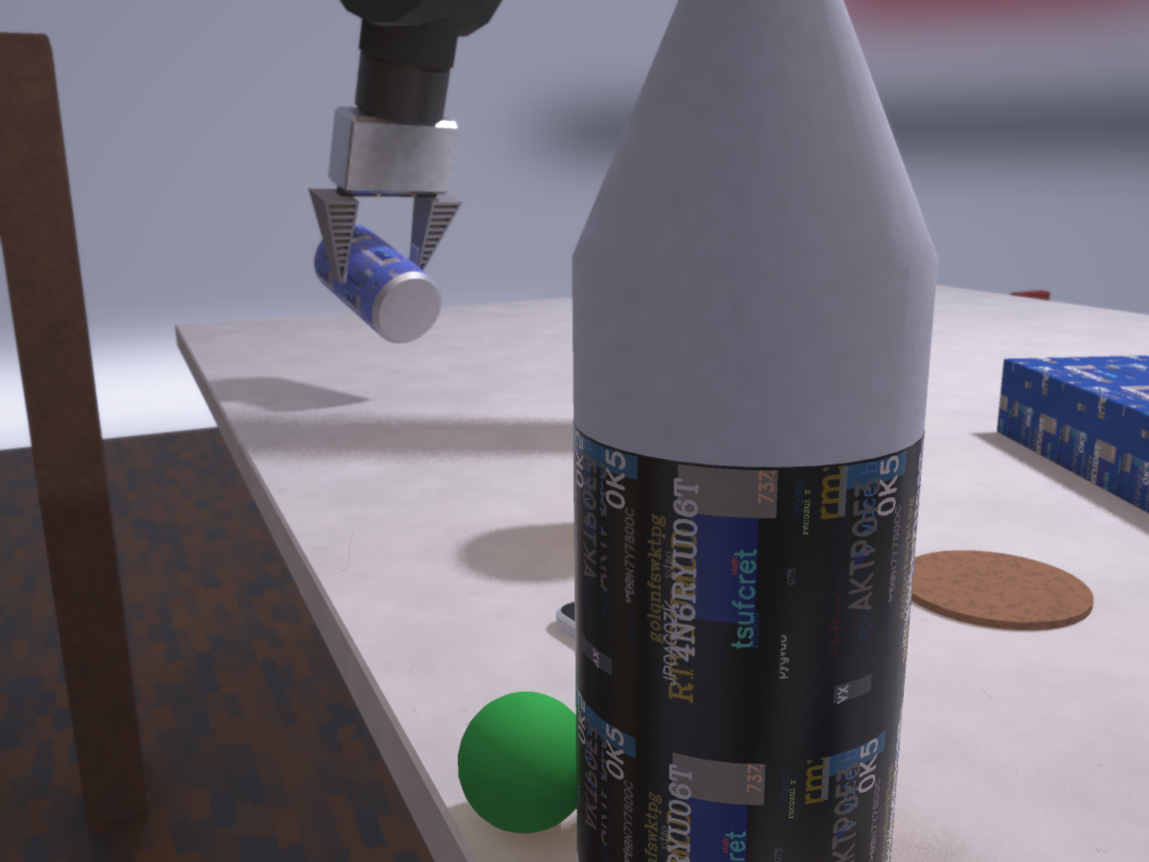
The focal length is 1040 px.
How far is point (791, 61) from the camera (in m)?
0.190
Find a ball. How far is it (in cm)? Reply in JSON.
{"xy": [520, 762], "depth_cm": 30.8}
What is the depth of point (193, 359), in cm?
112.7
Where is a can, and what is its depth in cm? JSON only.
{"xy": [383, 287], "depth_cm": 85.2}
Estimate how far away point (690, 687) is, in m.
0.208
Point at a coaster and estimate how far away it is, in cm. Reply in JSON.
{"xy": [999, 590], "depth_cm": 49.7}
